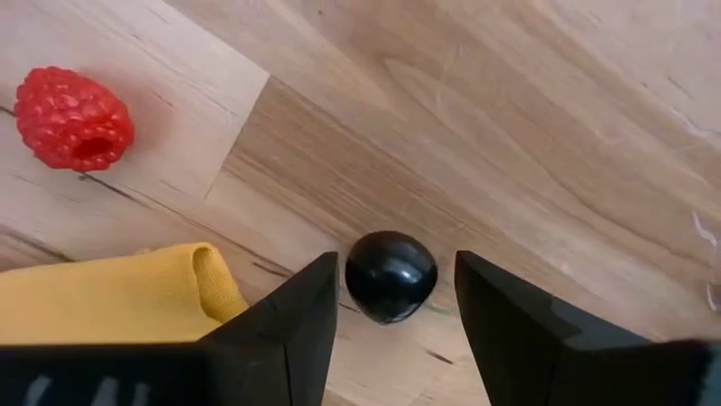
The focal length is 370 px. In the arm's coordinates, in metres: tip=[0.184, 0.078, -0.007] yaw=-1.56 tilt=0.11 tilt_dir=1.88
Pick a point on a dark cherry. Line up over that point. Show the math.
Dark cherry: pixel (391, 270)
Spot straight below the gripper: (402, 267)
Error right in the image ≈ -0.003 m
Error up in the image ≈ 0.002 m
Image right, in the arm's axes = (cos(yaw), sin(yaw)) = (cos(-1.56), sin(-1.56)) = (0.011, -1.000)
Image up, in the arm's axes = (-sin(yaw), cos(yaw)) = (1.000, 0.011)
Move = error right × image right + error up × image up = -0.003 × (0.011, -1.000) + 0.002 × (1.000, 0.011) = (0.002, 0.003) m
New position = tip + move = (0.184, 0.078) + (0.002, 0.003) = (0.186, 0.081) m
Distance to move = √(0.002² + 0.003²) = 0.004 m
Already lined up (within 0.02 m)? 0.004 < 0.02, so yes
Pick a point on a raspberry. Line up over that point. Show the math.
Raspberry: pixel (76, 130)
Spot straight below the gripper: (402, 267)
Error right in the image ≈ -0.078 m
Error up in the image ≈ 0.043 m
Image right, in the arm's axes = (cos(yaw), sin(yaw)) = (cos(-1.56), sin(-1.56)) = (0.011, -1.000)
Image up, in the arm's axes = (-sin(yaw), cos(yaw)) = (1.000, 0.011)
Move = error right × image right + error up × image up = -0.078 × (0.011, -1.000) + 0.043 × (1.000, 0.011) = (0.042, 0.078) m
New position = tip + move = (0.184, 0.078) + (0.042, 0.078) = (0.226, 0.156) m
Distance to move = √(0.042² + 0.078²) = 0.089 m
Already lined up (within 0.02 m)? 0.089 ≥ 0.02, so no
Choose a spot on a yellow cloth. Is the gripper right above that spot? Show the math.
Yellow cloth: pixel (159, 297)
Spot straight below the gripper: (402, 267)
Error right in the image ≈ -0.069 m
Error up in the image ≈ -0.005 m
Image right, in the arm's axes = (cos(yaw), sin(yaw)) = (cos(-1.56), sin(-1.56)) = (0.011, -1.000)
Image up, in the arm's axes = (-sin(yaw), cos(yaw)) = (1.000, 0.011)
Move = error right × image right + error up × image up = -0.069 × (0.011, -1.000) + (-0.005) × (1.000, 0.011) = (-0.006, 0.069) m
New position = tip + move = (0.184, 0.078) + (-0.006, 0.069) = (0.178, 0.147) m
Distance to move = √((-0.006)² + 0.069²) = 0.069 m
Lined up (within 0.02 m)? 0.069 ≥ 0.02, so no
